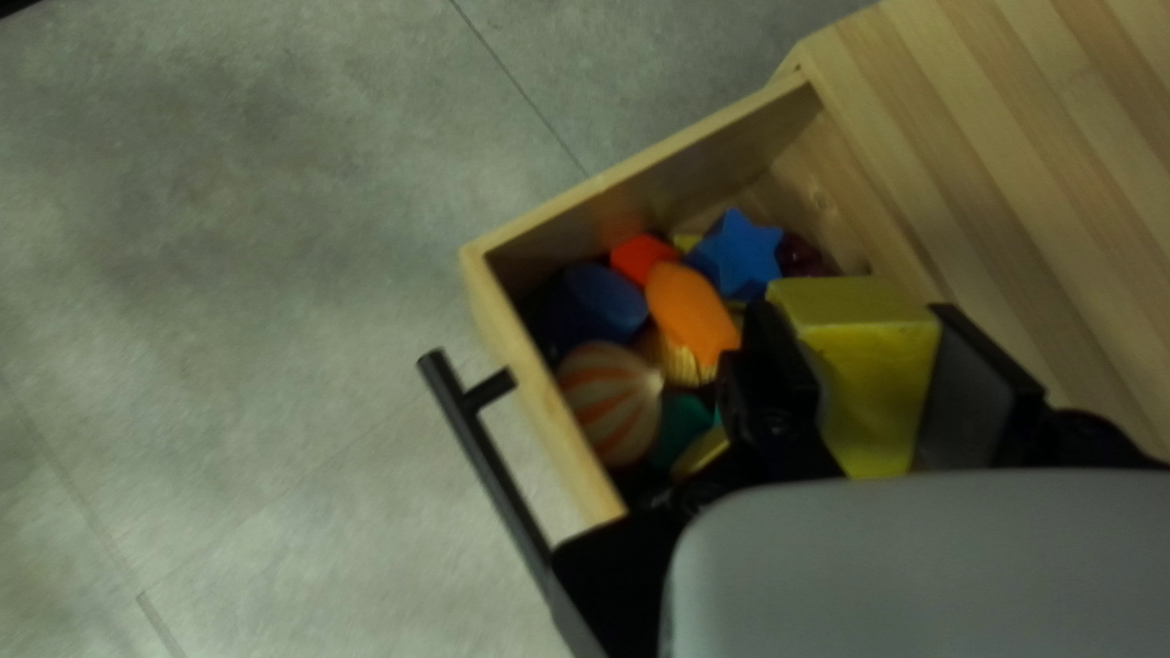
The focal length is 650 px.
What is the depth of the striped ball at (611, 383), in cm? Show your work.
Actual size ≈ 5.3 cm
Opposite edges: (590, 343), (647, 451)
Size in pixels = sqrt((647 - 590)^2 + (451 - 343)^2) = 122 px
Distance from the camera = focal length * actual size / size in pixels = 650 * 5.3 / 122 = 28.2 cm
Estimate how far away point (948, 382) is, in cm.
13.8
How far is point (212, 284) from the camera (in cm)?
34.4
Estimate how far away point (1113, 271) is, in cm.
22.6
